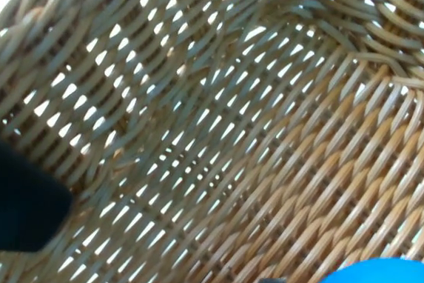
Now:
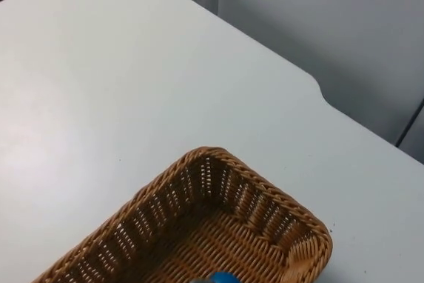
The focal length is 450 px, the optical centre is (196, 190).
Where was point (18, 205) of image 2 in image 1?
out of view
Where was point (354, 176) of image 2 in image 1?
out of view
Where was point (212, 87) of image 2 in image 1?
out of view
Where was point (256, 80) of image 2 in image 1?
out of view
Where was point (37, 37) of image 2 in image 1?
out of view
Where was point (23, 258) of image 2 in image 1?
out of view
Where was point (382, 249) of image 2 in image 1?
out of view
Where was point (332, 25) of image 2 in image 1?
out of view
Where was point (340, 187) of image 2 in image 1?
out of view
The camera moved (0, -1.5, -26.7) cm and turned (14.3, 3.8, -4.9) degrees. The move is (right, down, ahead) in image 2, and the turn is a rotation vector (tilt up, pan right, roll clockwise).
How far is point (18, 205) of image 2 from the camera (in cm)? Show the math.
In image 1: out of view, so can't triangulate
Estimated depth ≈ 55.8 cm
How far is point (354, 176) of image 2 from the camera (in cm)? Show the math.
In image 1: out of view, so can't triangulate
Estimated depth ≈ 59.4 cm
